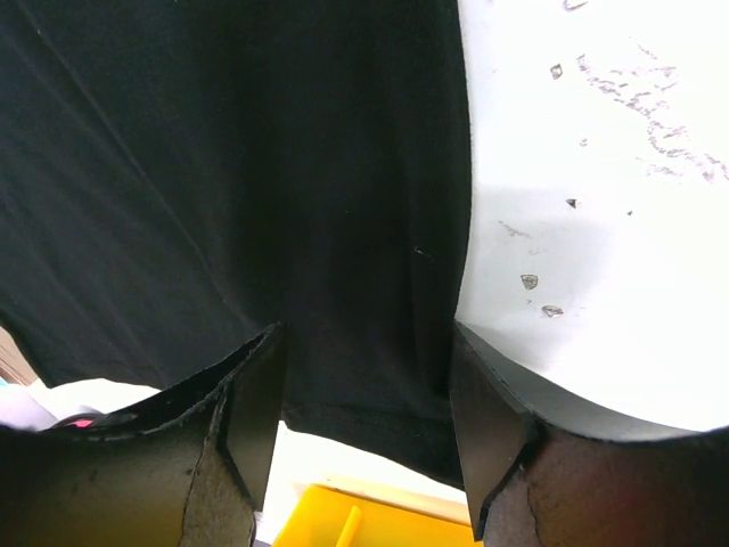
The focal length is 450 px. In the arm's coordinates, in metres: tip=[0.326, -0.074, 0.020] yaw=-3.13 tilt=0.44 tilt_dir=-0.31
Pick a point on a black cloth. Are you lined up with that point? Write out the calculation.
Black cloth: pixel (226, 168)
Spot straight below the gripper: (367, 327)
Gap right in the picture ≈ -0.047 m
Gap up in the picture ≈ 0.049 m
Picture right, in the arm's axes = (cos(yaw), sin(yaw)) = (cos(-3.13), sin(-3.13)) = (-1.000, -0.012)
Picture up, in the arm's axes = (-sin(yaw), cos(yaw)) = (0.012, -1.000)
Move = gap right × picture right + gap up × picture up = -0.047 × (-1.000, -0.012) + 0.049 × (0.012, -1.000) = (0.048, -0.048) m
Target = tip + move = (0.326, -0.074) + (0.048, -0.048) = (0.374, -0.122) m
Length of the move = √(0.048² + (-0.048)²) = 0.068 m
Lined up (within 0.02 m)? 0.068 ≥ 0.02, so no
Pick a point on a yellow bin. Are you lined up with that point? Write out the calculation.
Yellow bin: pixel (330, 517)
Spot straight below the gripper: (367, 327)
Gap right in the picture ≈ -0.021 m
Gap up in the picture ≈ -0.172 m
Picture right, in the arm's axes = (cos(yaw), sin(yaw)) = (cos(-3.13), sin(-3.13)) = (-1.000, -0.012)
Picture up, in the arm's axes = (-sin(yaw), cos(yaw)) = (0.012, -1.000)
Move = gap right × picture right + gap up × picture up = -0.021 × (-1.000, -0.012) + (-0.172) × (0.012, -1.000) = (0.019, 0.172) m
Target = tip + move = (0.326, -0.074) + (0.019, 0.172) = (0.345, 0.098) m
Length of the move = √(0.019² + 0.172²) = 0.173 m
Lined up (within 0.02 m)? 0.173 ≥ 0.02, so no
